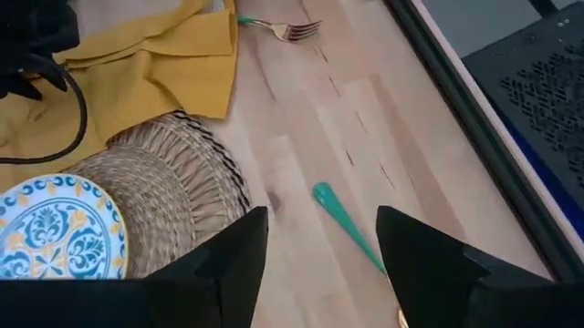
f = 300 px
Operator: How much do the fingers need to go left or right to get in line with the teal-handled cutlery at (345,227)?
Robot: right by 45 mm
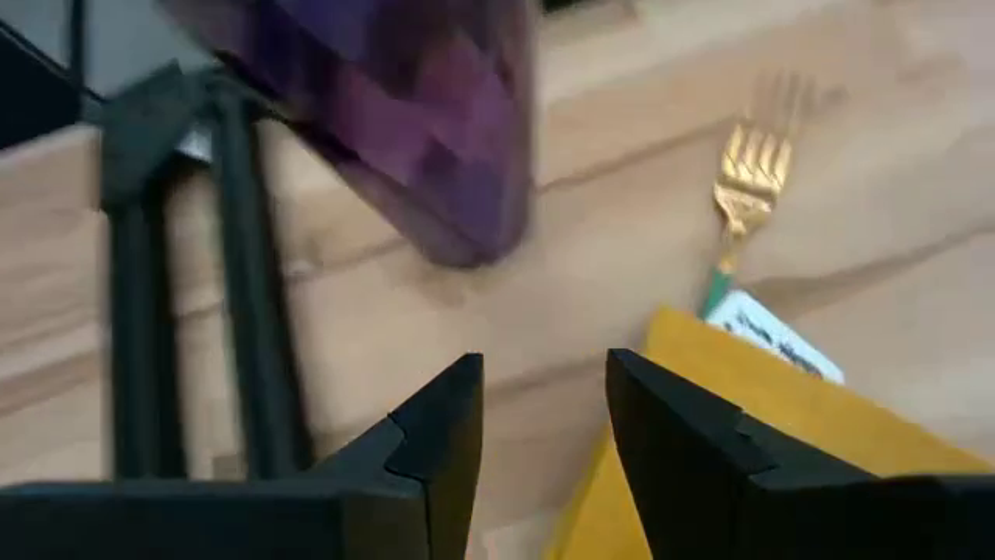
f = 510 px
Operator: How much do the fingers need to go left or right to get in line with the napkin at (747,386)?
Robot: right by 79 mm
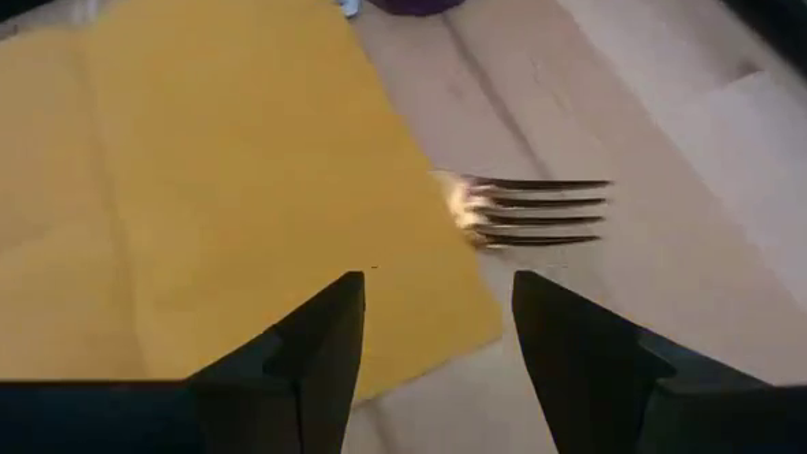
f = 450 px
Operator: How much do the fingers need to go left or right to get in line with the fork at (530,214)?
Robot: right by 38 mm
